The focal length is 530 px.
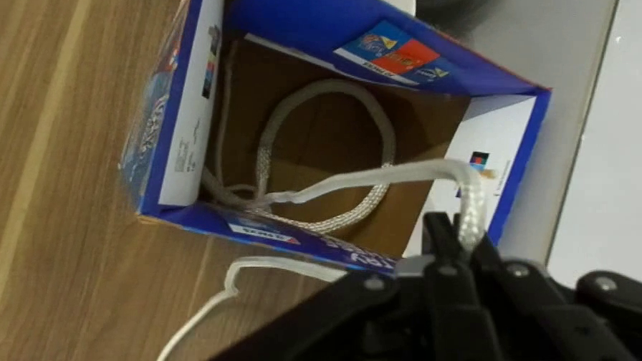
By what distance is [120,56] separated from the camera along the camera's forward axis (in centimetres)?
47.3

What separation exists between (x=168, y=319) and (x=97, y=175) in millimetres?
153

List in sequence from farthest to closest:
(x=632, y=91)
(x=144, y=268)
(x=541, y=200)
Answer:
1. (x=144, y=268)
2. (x=541, y=200)
3. (x=632, y=91)

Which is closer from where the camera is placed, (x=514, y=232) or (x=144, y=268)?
(x=514, y=232)

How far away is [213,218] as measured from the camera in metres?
0.31

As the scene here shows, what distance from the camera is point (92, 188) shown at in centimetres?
47.6

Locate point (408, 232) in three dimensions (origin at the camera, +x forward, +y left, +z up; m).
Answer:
(0.478, -0.080, -0.048)

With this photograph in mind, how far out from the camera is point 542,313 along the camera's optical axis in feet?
0.33

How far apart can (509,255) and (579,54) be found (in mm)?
179

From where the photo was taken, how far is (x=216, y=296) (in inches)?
21.08

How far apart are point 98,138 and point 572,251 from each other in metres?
0.40

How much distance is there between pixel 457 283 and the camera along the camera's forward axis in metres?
0.12

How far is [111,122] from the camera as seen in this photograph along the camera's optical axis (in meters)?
0.48

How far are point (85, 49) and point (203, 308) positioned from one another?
262mm

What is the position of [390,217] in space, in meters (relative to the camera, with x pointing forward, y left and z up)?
(0.507, -0.068, -0.036)

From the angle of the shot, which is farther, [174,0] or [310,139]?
[310,139]

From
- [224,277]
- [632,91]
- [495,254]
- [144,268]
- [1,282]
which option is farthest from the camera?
[224,277]

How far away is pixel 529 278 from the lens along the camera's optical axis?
0.12 m

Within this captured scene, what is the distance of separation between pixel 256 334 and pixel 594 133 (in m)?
0.37

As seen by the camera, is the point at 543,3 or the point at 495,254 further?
the point at 543,3

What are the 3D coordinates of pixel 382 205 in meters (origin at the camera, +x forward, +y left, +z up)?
(0.526, -0.062, -0.026)

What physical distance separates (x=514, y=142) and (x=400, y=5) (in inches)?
6.79

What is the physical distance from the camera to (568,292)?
0.409 ft
